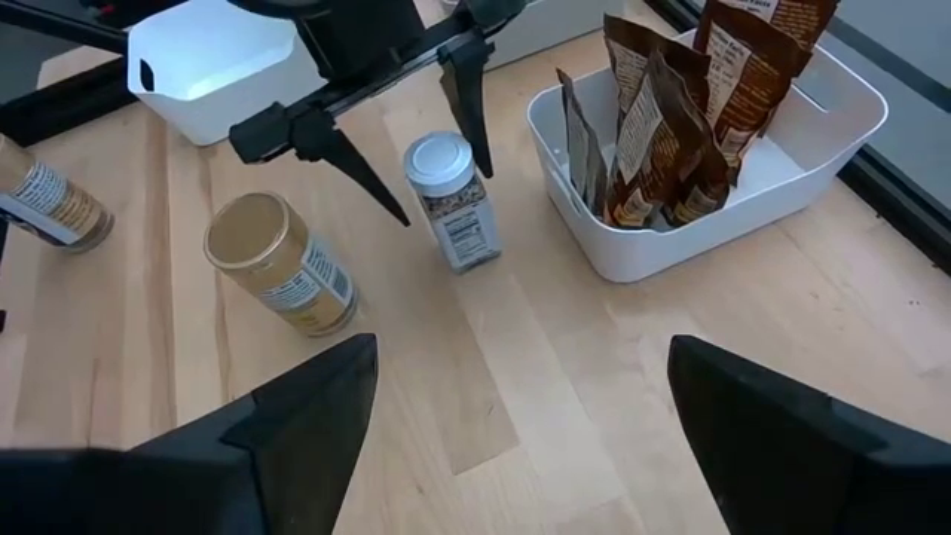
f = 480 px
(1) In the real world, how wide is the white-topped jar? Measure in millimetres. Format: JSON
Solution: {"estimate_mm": 43}
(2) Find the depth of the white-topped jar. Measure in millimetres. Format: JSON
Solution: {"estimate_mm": 302}
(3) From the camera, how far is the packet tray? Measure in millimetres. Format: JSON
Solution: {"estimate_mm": 328}
